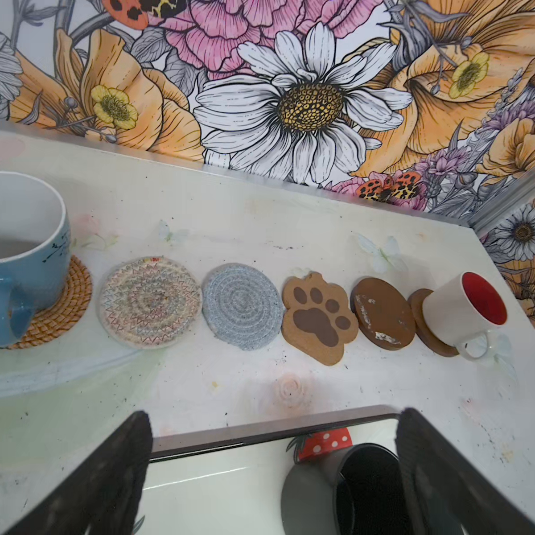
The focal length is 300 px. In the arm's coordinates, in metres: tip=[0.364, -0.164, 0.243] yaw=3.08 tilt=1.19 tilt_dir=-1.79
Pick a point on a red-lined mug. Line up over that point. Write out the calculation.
Red-lined mug: pixel (461, 310)
Going straight down, the gripper lands at: (174, 491)
Gap right in the image ≈ 0.340 m
Gap up in the image ≈ 0.192 m
Image right, in the arm's axes = (cos(yaw), sin(yaw)) = (cos(3.08), sin(3.08)) = (-0.998, 0.062)
Image up, in the arm's axes = (-sin(yaw), cos(yaw)) = (-0.062, -0.998)
Move = gap right · image right + gap up · image up = 0.340 · (-0.998, 0.062) + 0.192 · (-0.062, -0.998) = (-0.351, -0.171) m
New position = tip + move = (0.364, -0.164) + (-0.351, -0.171) = (0.013, -0.335) m
Distance to move = √((-0.351)² + (-0.171)²) = 0.390 m
Already lined up (within 0.02 m)? 0.390 ≥ 0.02, so no
